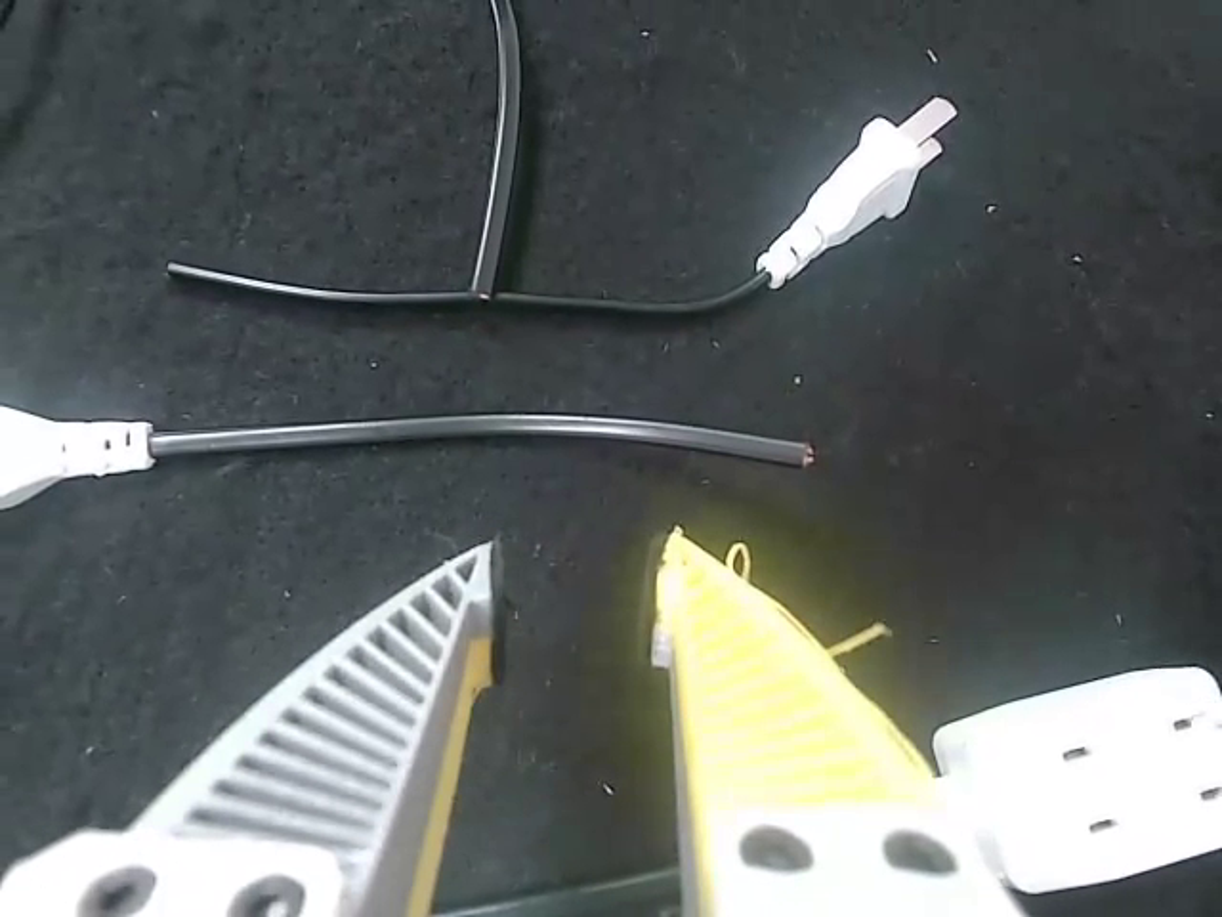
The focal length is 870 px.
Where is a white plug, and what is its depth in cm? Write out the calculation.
Pixel: (867, 190)
Endpoints: (803, 268), (940, 99)
Size in pixels = √((940 − 803)² + (268 − 99)²) = 218 px
Physical size ≈ 5.1 cm
Depth = focal length × physical size / size in pixels = 870 × 5.1 / 218 = 20.4 cm
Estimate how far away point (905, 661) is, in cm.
17.2
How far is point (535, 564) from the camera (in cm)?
17.1
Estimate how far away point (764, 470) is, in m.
0.183
